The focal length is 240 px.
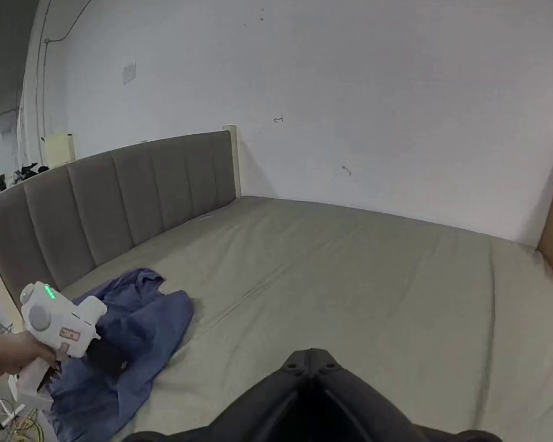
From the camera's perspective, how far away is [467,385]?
228mm

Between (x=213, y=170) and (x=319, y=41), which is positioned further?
(x=213, y=170)

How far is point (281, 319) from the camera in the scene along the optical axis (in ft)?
1.41

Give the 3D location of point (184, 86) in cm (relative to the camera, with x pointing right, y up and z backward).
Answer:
(-58.8, 85.0, -131.7)

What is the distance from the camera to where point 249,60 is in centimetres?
105.6

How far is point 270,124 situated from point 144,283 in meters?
0.89

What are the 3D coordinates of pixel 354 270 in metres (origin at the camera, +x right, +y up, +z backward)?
(0.194, -0.121, -0.570)

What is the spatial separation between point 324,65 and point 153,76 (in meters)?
1.28

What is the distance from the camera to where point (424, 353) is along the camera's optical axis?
1.018 feet

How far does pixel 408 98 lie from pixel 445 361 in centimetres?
90.2

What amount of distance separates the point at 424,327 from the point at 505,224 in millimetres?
762

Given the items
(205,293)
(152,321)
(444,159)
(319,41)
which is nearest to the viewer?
(152,321)

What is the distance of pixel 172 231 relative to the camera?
2.973 ft

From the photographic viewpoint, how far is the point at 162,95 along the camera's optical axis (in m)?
1.44

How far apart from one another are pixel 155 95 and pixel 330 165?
53.87 inches

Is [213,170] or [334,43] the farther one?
[213,170]

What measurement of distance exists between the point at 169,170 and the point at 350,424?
1.01 meters

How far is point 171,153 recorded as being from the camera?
910mm

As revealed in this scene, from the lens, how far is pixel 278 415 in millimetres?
59

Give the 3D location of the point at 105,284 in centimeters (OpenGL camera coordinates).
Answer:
(-46.4, -15.0, -53.2)

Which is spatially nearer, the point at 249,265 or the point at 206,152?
the point at 249,265

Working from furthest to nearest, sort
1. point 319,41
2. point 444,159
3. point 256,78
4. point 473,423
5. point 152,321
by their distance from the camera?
point 256,78 → point 319,41 → point 444,159 → point 152,321 → point 473,423

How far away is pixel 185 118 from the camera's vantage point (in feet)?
4.58
